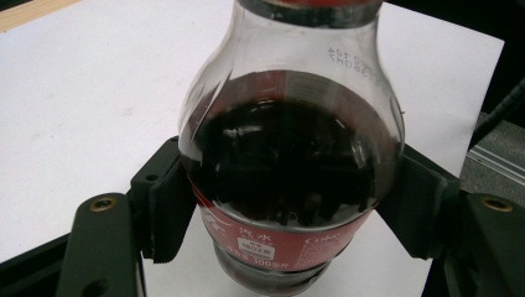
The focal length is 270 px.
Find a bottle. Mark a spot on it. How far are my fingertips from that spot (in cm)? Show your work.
Where the fingertips would meet: pixel (285, 166), depth ~ 11.4 cm
Bottle: pixel (290, 140), depth ~ 6.5 cm
Ahead = object depth - fingertip depth = 6.5 - 11.4 = -4.9 cm
Right of the fingertips ~ -0.3 cm
Down from the fingertips ~ -0.9 cm
Distance = sqrt(ahead**2 + right**2 + down**2) = sqrt((-4.9)**2 + (-0.3)**2 + (-0.9)**2) = 5.0 cm
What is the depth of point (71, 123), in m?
0.244
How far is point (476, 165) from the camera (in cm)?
99.6
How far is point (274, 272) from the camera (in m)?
0.091
